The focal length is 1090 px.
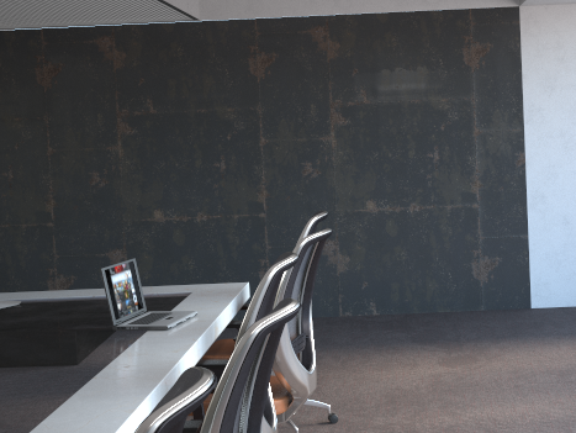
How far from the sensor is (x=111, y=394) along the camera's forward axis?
3749mm

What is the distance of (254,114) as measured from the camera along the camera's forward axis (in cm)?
922

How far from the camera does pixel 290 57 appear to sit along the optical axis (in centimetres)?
915

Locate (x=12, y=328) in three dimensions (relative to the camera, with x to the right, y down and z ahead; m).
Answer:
(-1.26, 0.51, 5.18)

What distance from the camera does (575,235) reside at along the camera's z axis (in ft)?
29.7

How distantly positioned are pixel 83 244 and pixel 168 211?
2.55 feet

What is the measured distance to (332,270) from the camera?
9270 mm

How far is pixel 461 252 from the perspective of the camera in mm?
9159

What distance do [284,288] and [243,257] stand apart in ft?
15.5

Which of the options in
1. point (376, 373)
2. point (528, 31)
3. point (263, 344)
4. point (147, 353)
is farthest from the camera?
point (528, 31)

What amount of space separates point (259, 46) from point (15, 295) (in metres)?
3.68

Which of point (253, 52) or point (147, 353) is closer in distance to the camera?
point (147, 353)

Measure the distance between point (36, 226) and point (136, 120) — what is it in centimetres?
124

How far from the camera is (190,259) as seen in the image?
9.37 metres

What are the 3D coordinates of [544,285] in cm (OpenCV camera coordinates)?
(216, 58, 912)

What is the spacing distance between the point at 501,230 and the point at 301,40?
2.32 meters

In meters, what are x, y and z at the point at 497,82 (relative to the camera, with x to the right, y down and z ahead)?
(1.75, -1.12, 9.01)

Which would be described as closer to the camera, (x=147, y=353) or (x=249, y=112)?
(x=147, y=353)

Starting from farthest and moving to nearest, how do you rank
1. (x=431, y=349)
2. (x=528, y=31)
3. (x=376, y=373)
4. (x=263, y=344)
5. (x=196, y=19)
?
(x=528, y=31), (x=431, y=349), (x=376, y=373), (x=196, y=19), (x=263, y=344)

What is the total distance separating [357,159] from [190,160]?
4.61ft

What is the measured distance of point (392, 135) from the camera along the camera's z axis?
9.13 meters

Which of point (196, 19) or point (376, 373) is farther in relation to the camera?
point (376, 373)

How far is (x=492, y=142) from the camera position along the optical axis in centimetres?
905
